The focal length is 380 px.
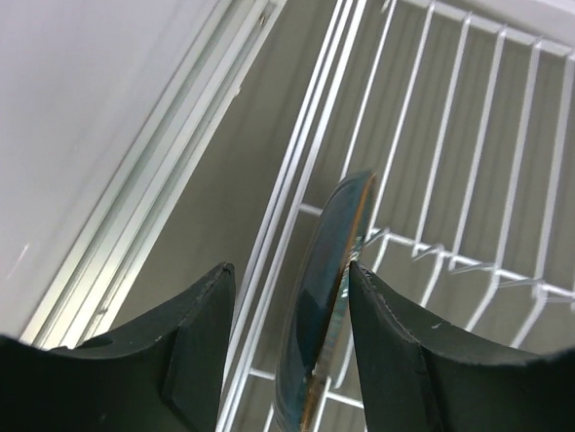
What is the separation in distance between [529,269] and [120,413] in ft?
0.992

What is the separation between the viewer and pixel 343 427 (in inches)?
9.63

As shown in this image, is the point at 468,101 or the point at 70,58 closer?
the point at 70,58

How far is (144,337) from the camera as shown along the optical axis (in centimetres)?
7.8

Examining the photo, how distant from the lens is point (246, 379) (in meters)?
0.247

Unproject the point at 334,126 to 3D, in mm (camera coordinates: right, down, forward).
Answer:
(35, -67, 287)

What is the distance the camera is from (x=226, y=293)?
0.133 meters

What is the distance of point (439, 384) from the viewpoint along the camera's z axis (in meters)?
0.056

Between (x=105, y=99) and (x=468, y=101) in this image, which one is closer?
(x=105, y=99)

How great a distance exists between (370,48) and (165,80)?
0.556 feet

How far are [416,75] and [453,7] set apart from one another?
0.243 ft

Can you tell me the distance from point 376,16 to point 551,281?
0.246m

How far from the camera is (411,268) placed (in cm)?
27.1

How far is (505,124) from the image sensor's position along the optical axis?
0.302 m

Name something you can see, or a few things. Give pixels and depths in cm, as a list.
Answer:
- teal-blue plate (320, 310): 14.3 cm

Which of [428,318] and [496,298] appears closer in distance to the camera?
[428,318]

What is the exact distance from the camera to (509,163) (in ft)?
0.968

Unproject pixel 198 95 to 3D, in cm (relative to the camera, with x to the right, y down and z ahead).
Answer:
(-7.3, -9.9, 31.3)
